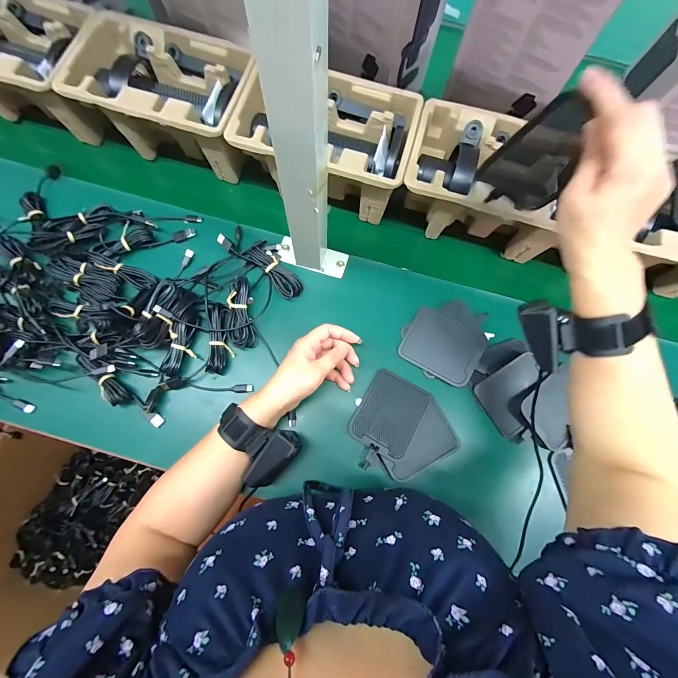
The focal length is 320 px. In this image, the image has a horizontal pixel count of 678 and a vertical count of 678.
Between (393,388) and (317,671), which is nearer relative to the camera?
(317,671)

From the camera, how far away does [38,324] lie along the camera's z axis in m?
0.410

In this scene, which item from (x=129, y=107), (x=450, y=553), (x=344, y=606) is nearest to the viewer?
(x=344, y=606)

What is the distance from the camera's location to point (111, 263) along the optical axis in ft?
1.374

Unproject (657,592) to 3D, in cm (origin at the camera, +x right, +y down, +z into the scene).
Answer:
(18.2, 14.5, 18.2)

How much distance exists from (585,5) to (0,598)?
54.61 inches

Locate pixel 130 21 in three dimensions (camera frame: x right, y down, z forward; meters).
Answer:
(-0.274, -0.418, 0.419)

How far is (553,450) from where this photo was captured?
409 millimetres

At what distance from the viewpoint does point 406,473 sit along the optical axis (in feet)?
1.275

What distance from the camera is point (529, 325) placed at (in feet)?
1.033

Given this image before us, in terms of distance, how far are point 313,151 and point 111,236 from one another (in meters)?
0.353

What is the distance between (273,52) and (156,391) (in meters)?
0.370

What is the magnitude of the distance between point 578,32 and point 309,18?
0.403m

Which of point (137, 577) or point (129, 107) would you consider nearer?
point (137, 577)

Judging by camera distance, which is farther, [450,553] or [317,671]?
[450,553]

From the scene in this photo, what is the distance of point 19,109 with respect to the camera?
49.5cm

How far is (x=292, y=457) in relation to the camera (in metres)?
0.342

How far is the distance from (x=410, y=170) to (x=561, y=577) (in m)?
0.410

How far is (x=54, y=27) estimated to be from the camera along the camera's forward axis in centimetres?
41.4

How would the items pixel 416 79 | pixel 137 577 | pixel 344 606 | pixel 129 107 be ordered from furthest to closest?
1. pixel 416 79
2. pixel 129 107
3. pixel 137 577
4. pixel 344 606

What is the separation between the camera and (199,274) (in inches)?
17.52

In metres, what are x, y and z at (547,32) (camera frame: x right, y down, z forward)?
(0.254, -0.373, 0.387)

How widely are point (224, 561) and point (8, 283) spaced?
46.2 centimetres
